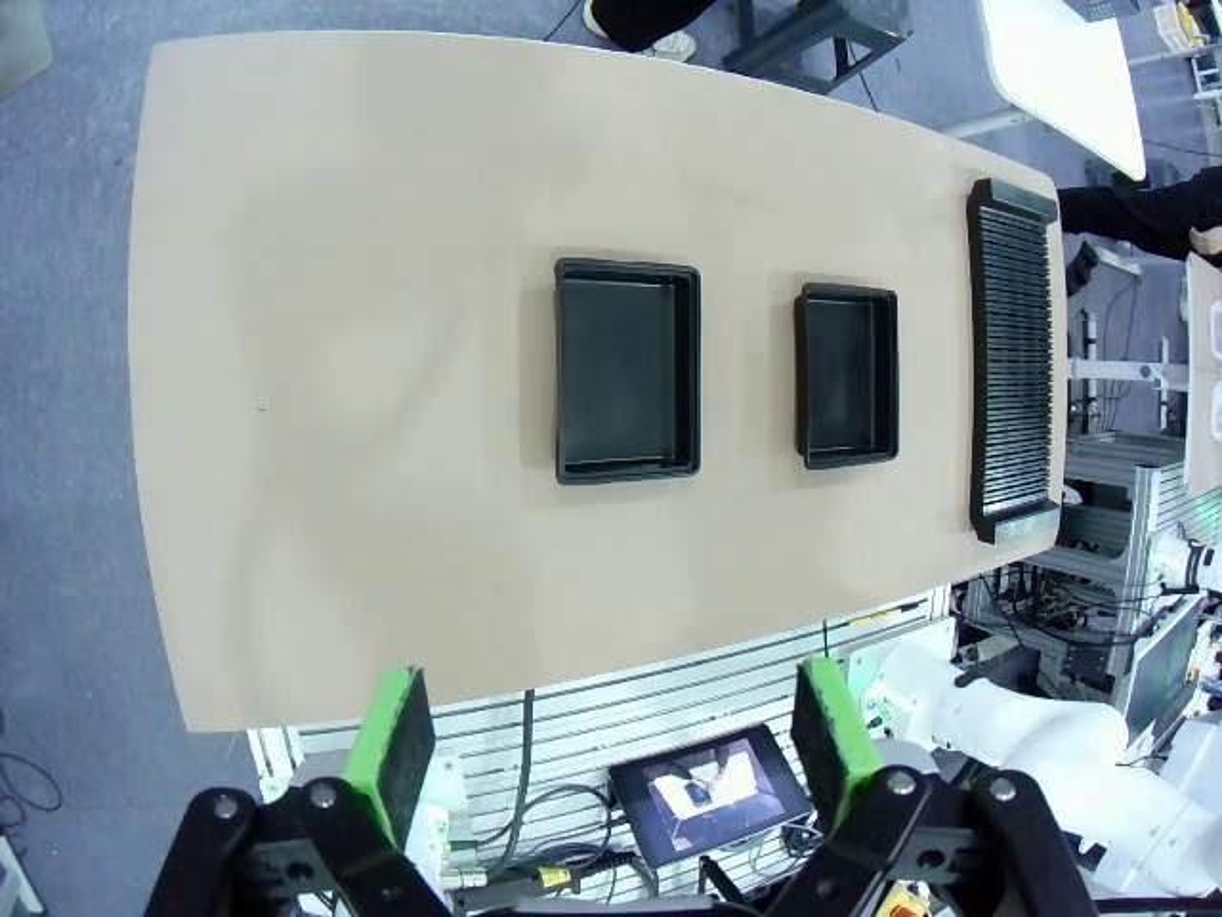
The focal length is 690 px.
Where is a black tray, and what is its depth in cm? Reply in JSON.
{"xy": [625, 316], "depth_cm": 60.8}
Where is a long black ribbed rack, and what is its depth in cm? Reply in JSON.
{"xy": [1007, 218], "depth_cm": 78.2}
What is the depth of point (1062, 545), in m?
2.005
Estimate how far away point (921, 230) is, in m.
0.748
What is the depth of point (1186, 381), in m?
1.334
